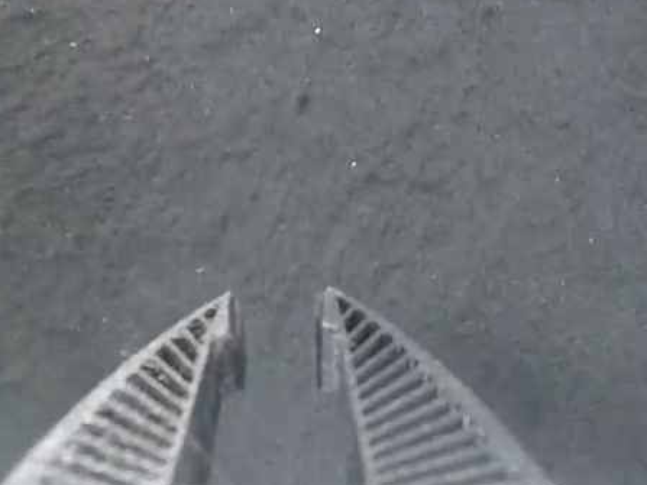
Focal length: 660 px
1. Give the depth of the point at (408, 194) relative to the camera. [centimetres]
18.8
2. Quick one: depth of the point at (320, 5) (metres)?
0.203
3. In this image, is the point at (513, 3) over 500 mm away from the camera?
No.
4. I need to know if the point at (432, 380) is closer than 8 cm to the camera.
No.
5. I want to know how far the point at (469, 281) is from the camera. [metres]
0.182
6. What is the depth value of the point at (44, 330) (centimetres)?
17.6
